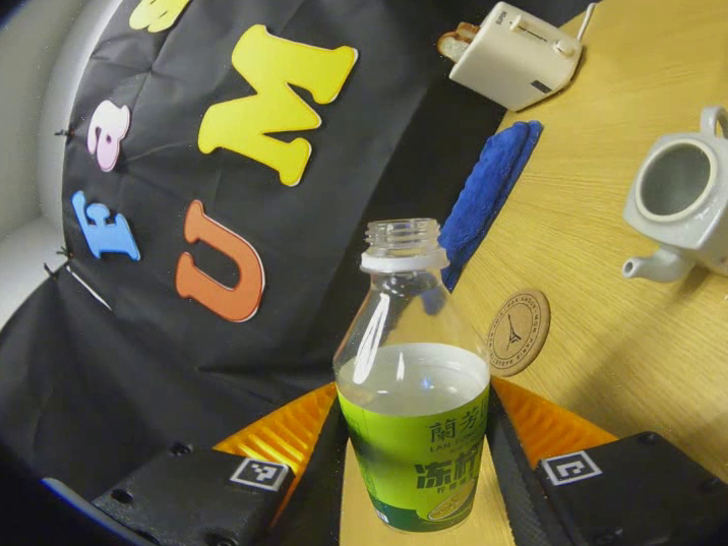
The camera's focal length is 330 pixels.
Tell me how far into the scene the spot at pixel (x=213, y=403) sits, measured from the camera. In centimeters, please.
Answer:
Roughly 81.2 centimeters.
Find the distance between the spot at pixel (x=315, y=402) and the camera. In centimeters, please.
Answer:
Roughly 12.1 centimeters.
How much more remote from the camera is the spot at pixel (x=450, y=65) than the spot at pixel (x=608, y=203)? In centimeters, please.
Answer:
Roughly 26.8 centimeters.
How much farther into the scene does the spot at pixel (x=243, y=109) lie than the spot at pixel (x=565, y=148)? In centimeters, please.
Answer:
Roughly 26.2 centimeters.
how far away is the spot at pixel (x=565, y=148) from the spot at pixel (x=450, y=65)
In centimeters, please.
Answer:
Roughly 33.5 centimeters.
Range to the spot at pixel (x=265, y=56)? In centimeters, please.
Answer:
Roughly 50.1 centimeters.
Estimate how far the spot at pixel (x=243, y=109) lies from the spot at pixel (x=315, y=402) in the physical scene. In centimeters, please.
Answer:
Roughly 66.2 centimeters.
How far off is the spot at pixel (x=608, y=203) from the spot at pixel (x=265, y=56)? In centimeters, please.
Answer:
Roughly 66.6 centimeters.
